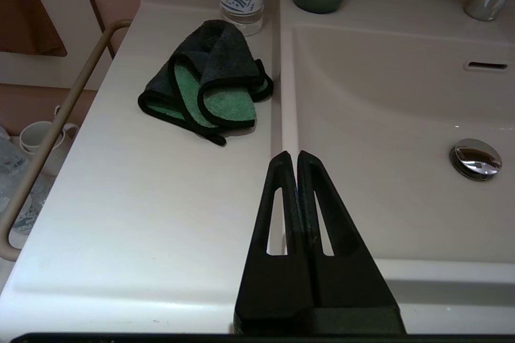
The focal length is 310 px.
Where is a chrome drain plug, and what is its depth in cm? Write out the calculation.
Position in the image: (475, 157)
Endpoints: (456, 144), (494, 175)
Size in pixels = √((494 - 456)² + (175 - 144)²) = 49 px
True size ≈ 6.5 cm
Depth = focal length × true size / size in pixels = 310 × 6.5 / 49 = 41.1 cm
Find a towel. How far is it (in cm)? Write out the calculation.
Position in the image: (206, 87)
Endpoints: (172, 55), (254, 123)
Size in pixels = √((254 - 172)² + (123 - 55)²) = 107 px
True size ≈ 12.8 cm
Depth = focal length × true size / size in pixels = 310 × 12.8 / 107 = 37.1 cm
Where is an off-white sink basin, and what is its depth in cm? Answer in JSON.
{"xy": [392, 100], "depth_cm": 47.9}
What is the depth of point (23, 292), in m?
0.247
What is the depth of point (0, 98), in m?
0.718
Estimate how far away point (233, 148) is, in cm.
35.2
